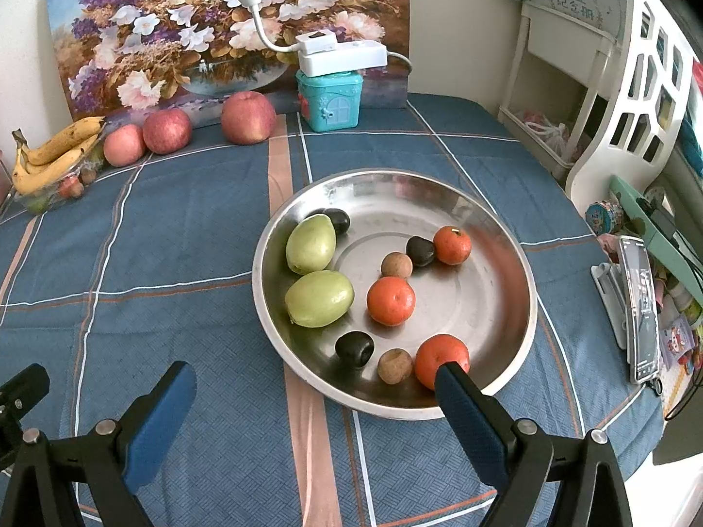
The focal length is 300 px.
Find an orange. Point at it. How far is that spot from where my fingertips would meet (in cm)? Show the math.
Where the fingertips would meet: at (315, 362), depth ≈ 12.9 cm
Orange: at (391, 296), depth ≈ 20.6 cm
Forward = object depth - fingertip depth = 20.6 - 12.9 = 7.7 cm
Right of the fingertips ≈ 5.4 cm
Down from the fingertips ≈ -2.6 cm
Distance = √(forward² + right² + down²) = √(7.7² + 5.4² + (-2.6)²) = 9.8 cm
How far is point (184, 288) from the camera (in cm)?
25.0
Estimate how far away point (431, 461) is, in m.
0.166
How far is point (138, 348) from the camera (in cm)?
21.8
